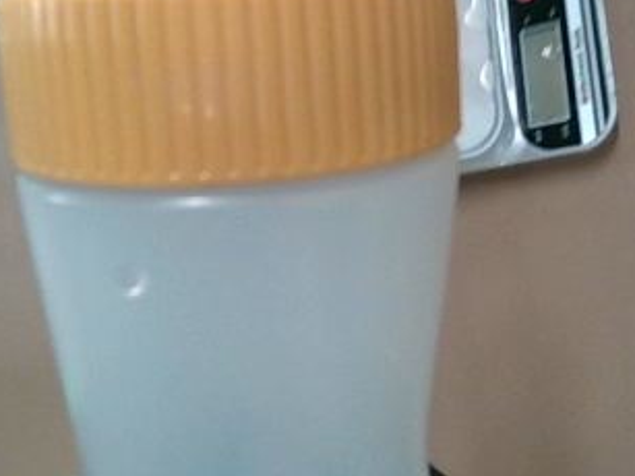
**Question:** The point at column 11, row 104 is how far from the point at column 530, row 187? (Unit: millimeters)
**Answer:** 373 mm

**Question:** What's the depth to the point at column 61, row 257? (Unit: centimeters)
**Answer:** 8.6 cm

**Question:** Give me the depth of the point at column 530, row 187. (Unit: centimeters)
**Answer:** 42.6 cm

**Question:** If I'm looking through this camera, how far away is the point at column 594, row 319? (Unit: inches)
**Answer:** 15.7 in

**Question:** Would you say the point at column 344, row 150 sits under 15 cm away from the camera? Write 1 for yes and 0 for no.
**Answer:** 1

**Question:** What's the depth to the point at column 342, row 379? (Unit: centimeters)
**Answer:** 8.7 cm

